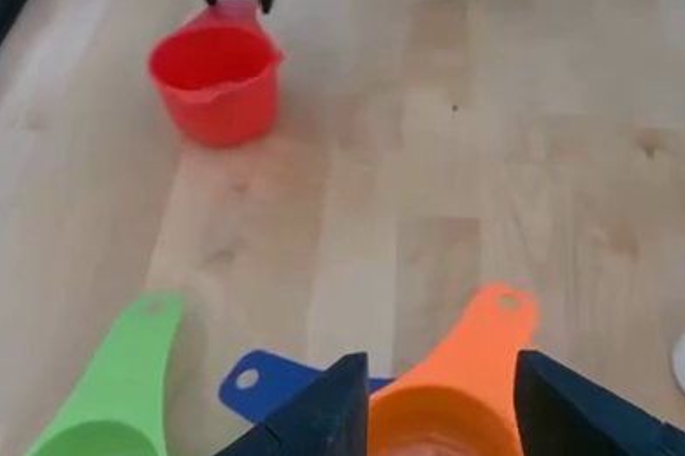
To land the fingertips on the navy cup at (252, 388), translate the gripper 8.3 centimetres to the left, 9.0 centimetres down and 15.4 centimetres forward.
